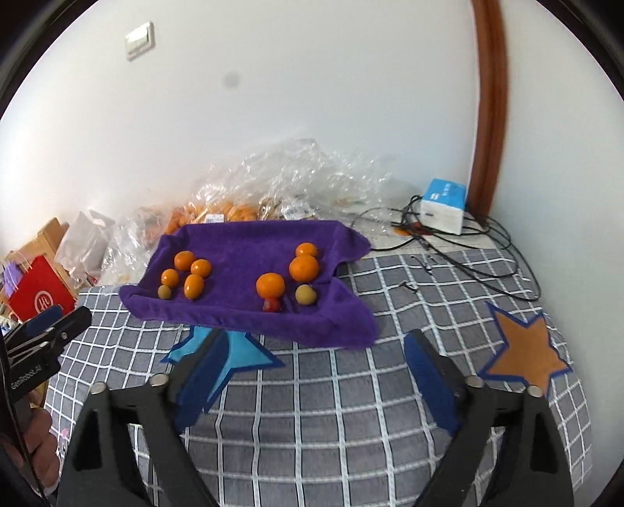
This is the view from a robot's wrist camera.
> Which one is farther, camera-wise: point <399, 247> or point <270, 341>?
Point <399, 247>.
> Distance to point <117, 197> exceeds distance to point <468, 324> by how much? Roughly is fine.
26 cm.
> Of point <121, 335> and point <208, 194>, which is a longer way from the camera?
Point <208, 194>.
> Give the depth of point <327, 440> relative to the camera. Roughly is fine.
19 cm.
